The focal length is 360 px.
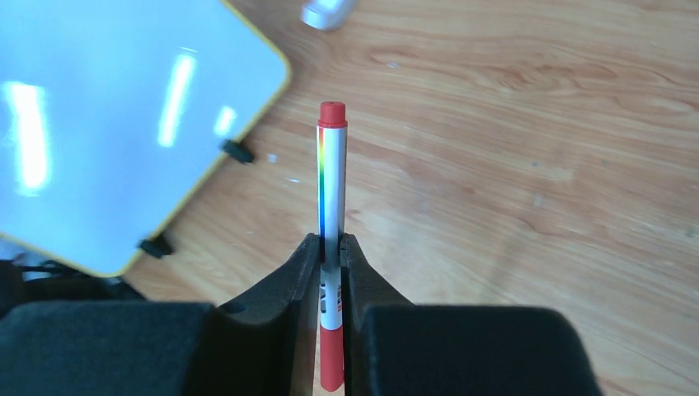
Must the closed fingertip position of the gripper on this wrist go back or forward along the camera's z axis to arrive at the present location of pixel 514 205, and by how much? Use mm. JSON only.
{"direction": "forward", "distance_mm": 131}

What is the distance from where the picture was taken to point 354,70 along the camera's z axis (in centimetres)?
36.1

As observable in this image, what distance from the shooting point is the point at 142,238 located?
417 millimetres

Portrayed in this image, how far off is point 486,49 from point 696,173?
174 mm

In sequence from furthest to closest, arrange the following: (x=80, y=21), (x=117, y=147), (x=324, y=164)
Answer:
(x=117, y=147) > (x=80, y=21) > (x=324, y=164)

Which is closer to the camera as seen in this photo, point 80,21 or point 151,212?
point 80,21

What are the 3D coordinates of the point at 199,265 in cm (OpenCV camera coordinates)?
(-17.3, 8.2, 41.8)

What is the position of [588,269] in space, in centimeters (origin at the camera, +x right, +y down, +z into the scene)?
(17.5, 5.3, 25.4)

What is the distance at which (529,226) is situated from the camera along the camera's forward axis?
27.4 centimetres

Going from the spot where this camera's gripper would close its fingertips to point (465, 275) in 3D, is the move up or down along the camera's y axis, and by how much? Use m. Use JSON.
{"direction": "down", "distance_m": 0.045}

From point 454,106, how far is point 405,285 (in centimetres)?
16.3

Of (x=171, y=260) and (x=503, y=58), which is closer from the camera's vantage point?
(x=503, y=58)

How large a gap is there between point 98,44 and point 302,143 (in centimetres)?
20.2

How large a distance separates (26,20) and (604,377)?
1.717 ft

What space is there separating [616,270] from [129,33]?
0.436m

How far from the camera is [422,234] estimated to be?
0.309 metres

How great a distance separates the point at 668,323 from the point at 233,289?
1.226ft

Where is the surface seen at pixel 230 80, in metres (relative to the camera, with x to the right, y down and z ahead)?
(-0.115, -0.115, 0.351)

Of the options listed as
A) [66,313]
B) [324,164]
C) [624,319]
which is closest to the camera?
[66,313]

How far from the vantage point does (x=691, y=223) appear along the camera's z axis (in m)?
0.233

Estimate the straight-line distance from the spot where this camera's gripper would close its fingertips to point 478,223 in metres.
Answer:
0.182

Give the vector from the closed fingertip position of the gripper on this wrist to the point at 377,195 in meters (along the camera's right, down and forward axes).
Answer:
(0.035, -0.020, 0.183)

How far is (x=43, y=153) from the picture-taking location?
13.68 inches

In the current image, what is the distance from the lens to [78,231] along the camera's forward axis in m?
0.396

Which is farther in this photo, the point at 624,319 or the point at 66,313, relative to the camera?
the point at 624,319

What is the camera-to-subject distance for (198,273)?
41.7 cm

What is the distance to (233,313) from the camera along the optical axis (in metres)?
0.070
